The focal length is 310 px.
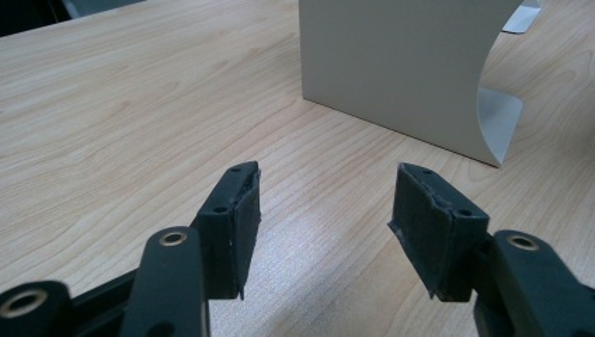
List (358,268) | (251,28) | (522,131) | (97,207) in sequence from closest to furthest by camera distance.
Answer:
(358,268), (97,207), (522,131), (251,28)

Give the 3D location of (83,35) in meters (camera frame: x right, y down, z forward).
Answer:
(-0.236, -0.147, 0.332)

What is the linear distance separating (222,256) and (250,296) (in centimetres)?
6.2

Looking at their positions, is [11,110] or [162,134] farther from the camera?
[11,110]

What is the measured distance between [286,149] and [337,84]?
0.198 ft

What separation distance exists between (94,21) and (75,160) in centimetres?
26.8

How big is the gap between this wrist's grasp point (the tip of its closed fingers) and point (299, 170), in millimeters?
66

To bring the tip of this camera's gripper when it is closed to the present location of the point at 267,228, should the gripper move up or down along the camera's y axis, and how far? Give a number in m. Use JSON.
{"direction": "down", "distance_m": 0.027}

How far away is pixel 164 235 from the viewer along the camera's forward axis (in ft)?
0.224

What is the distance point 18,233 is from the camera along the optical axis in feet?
0.497

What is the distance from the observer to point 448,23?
151mm

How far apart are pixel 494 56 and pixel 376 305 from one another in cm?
25.5

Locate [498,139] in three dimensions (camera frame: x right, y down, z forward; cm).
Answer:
(12.6, -1.8, 19.0)

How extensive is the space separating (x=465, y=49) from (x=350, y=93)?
7.4 centimetres

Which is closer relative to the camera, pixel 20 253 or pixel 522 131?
pixel 20 253

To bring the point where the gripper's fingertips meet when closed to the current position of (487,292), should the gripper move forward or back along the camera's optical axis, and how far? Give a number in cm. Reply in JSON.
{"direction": "back", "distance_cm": 4.6}

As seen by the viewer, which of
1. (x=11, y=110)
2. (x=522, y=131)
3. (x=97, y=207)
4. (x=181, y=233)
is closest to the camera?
(x=181, y=233)

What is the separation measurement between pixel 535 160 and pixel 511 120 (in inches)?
1.57

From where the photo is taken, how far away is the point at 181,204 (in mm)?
162

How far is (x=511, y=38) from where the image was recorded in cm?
29.4

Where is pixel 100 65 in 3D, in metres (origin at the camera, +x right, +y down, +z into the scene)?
(-0.183, -0.096, 0.281)

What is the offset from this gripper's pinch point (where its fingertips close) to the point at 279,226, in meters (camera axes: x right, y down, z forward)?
(-0.019, 0.027, 0.039)

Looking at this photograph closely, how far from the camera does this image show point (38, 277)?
13.5 cm

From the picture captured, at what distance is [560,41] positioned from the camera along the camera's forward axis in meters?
0.286

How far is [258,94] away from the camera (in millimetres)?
236

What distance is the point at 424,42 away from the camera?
0.536 feet

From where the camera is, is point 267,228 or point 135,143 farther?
point 135,143
